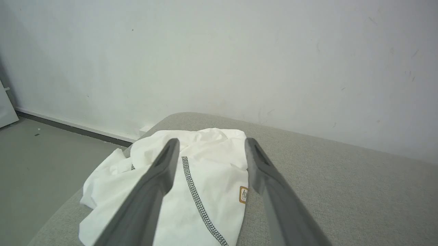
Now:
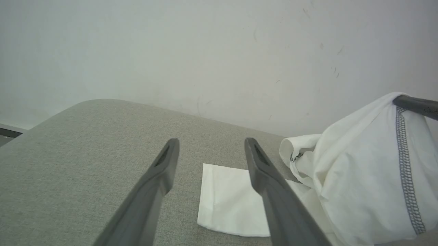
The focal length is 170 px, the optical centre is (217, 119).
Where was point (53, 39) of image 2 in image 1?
[145, 65]
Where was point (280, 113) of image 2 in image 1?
[345, 121]
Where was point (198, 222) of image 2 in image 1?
hidden
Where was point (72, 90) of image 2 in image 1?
[156, 104]
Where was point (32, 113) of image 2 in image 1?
[125, 122]
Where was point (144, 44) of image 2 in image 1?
[214, 64]
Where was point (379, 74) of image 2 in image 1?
out of view
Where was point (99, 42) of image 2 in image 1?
[178, 65]
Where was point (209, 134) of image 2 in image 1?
[278, 141]
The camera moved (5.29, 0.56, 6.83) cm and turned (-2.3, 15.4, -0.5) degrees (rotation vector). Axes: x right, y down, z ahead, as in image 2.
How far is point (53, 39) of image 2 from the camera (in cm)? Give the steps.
In image 1: (145, 65)
Lens distortion: too large to triangulate
Depth by eye ~ 50.8 cm
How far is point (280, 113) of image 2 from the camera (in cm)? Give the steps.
In image 1: (345, 121)
Lens distortion: small
Without the rotation = (345, 121) rotated by (2.3, -15.4, 0.5) degrees = (284, 115)
Shift in x = 284 - 280 = 4 px, too small to triangulate
Depth by eye ~ 61.6 cm
